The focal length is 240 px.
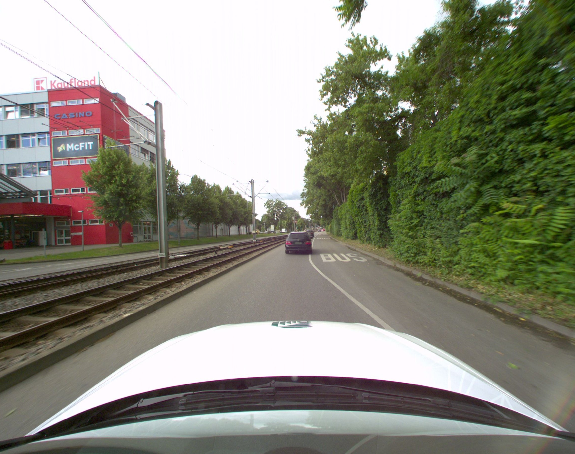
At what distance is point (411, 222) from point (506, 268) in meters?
4.49

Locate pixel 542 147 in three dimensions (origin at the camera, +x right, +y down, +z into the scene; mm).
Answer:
(4306, -1327, 4064)

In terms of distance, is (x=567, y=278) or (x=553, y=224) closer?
(x=567, y=278)

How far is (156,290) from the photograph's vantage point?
6267 mm

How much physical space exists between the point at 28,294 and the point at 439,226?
1176 centimetres

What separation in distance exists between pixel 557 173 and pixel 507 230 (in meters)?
1.17

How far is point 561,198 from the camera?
12.5 ft

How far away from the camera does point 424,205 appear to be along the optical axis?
8103 millimetres

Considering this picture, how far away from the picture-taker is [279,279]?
7391mm

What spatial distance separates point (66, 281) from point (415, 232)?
1177 cm

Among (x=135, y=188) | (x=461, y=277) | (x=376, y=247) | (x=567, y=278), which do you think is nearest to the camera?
(x=567, y=278)

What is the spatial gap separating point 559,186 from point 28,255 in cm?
3471

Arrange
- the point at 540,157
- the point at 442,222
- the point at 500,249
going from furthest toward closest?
1. the point at 442,222
2. the point at 500,249
3. the point at 540,157

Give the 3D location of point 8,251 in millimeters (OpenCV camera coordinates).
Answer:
(-30923, 2741, 26752)

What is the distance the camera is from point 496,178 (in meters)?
5.13

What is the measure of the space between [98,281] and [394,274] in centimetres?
995

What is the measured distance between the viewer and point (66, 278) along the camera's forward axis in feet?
30.0

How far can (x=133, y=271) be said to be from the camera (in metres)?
10.1

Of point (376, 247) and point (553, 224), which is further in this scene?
point (376, 247)

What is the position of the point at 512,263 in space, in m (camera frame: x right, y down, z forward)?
(4.35, 0.69, 4.63)

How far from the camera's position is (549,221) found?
156 inches

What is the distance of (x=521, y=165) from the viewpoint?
4.48m

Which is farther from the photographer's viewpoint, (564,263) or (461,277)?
(461,277)
